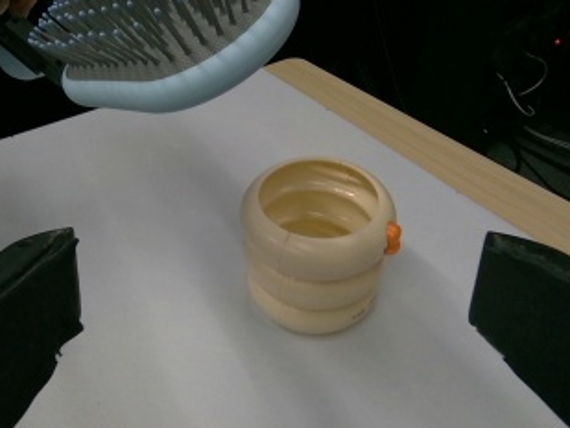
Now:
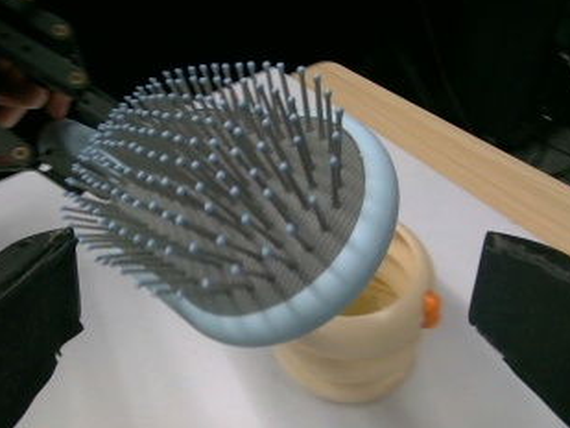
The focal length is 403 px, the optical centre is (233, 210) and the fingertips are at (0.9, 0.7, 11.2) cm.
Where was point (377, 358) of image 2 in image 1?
[343, 282]
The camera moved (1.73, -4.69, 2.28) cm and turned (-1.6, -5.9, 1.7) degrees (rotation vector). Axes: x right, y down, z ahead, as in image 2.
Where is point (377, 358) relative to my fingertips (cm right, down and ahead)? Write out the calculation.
Same point in image 1: (343, 282)
Lens distortion: small
Corrected for the turn = (343, 282) rotated by (1.6, 5.9, -1.7) degrees = (390, 269)
Disparity in y = 269 - 358 = -89 px
Pixels from centre = 269 - 210 = 59 px
Depth = (focal length × move down - pixels from centre × move ahead) / disparity = (403 × (-4.69) - 59 × 2.28) / (-89) = (-1890.07 - 134.52) / (-89) = -2024.59 / (-89) = 22.7 cm
Right of the camera ≈ 8.2 cm
Down from the camera ≈ 8.5 cm
Offset = (right, down, depth) - fingertips = (8.2, 8.5, 22.7) - (0.9, 0.7, 11.2) = (7.3, 7.8, 11.5) cm
Would the fingertips close on that exact spot? no
